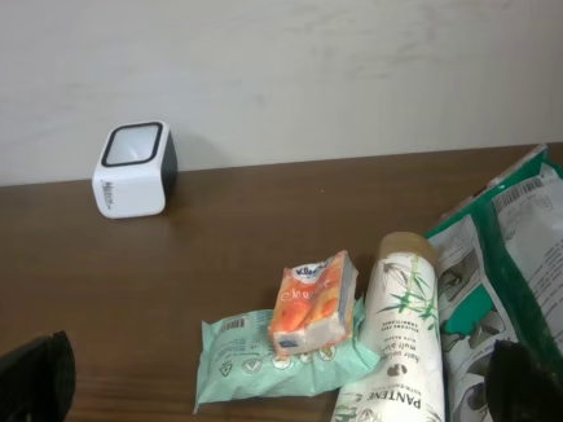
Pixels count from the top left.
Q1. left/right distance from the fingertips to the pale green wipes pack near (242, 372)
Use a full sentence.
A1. The TCP must translate sideways to align with the pale green wipes pack near (242, 372), by 1.8 cm left.

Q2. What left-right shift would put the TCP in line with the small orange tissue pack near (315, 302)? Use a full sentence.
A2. With respect to the gripper tips, the lateral displacement of the small orange tissue pack near (315, 302) is 2.8 cm right.

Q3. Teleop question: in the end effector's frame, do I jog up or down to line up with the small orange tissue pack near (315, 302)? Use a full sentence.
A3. For pointing at the small orange tissue pack near (315, 302), the required vertical shift in the tool frame is down.

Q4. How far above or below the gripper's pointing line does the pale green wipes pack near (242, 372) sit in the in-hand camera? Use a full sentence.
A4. To bring the jaws onto the pale green wipes pack near (242, 372) vertically in the wrist view, the gripper should travel 13.2 cm down.

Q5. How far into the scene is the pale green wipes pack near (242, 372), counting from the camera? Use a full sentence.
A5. The z-distance from the camera to the pale green wipes pack near (242, 372) is 26.5 cm.

